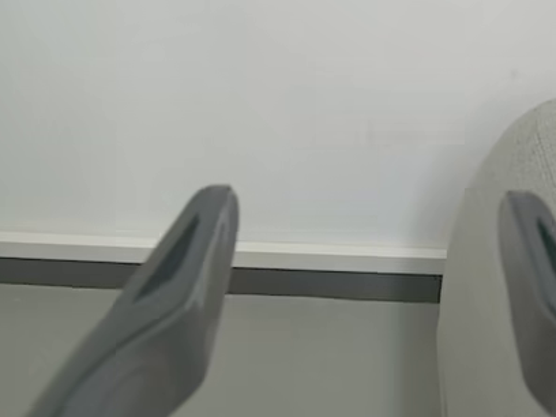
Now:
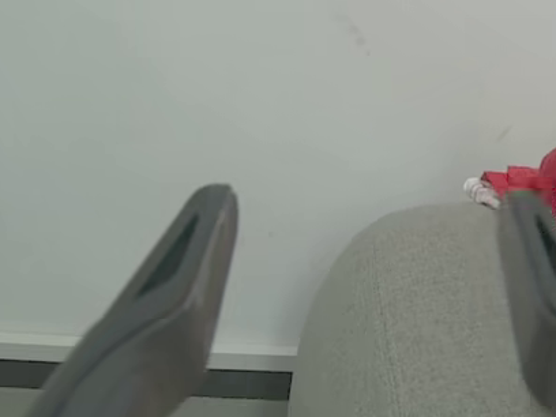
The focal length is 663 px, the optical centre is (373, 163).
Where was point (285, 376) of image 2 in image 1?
[434, 279]
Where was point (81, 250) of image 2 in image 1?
[219, 154]
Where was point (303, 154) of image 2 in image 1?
[444, 42]
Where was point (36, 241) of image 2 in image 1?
[175, 147]
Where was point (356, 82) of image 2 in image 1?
out of view
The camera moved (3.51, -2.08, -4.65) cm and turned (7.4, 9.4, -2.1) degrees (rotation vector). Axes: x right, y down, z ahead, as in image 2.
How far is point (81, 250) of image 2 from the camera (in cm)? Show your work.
Match in image 1: (219, 154)
Lens distortion: small
With the camera's turn undone = (219, 154) rotated by (-7.4, -9.4, 2.1) degrees = (96, 234)
Shift in y = 234 − 250 = -16 px
Pixels from centre = 234 − 163 = 71 px
Depth = (focal length × move down − pixels from centre × move ahead) ÷ shift = (663 × (-2.08) − 71 × (-4.65)) ÷ (-16) = (-1379.04 − (-330.15)) ÷ (-16) = -1048.89 ÷ (-16) = 65.6 cm
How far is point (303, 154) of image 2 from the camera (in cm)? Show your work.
Match in image 1: (444, 42)
Lens distortion: small
With the camera's turn undone = (444, 42) rotated by (-7.4, -9.4, 2.1) degrees = (337, 130)
Shift in x = 337 − 303 = 34 px
Pixels from centre = 337 − 373 = -36 px
Depth = (focal length × move right − pixels from centre × move ahead) ÷ shift = (663 × 3.51 − (-36) × (-4.65)) ÷ 34 = (2327.13 − 167.4) ÷ 34 = 2159.73 ÷ 34 = 63.5 cm
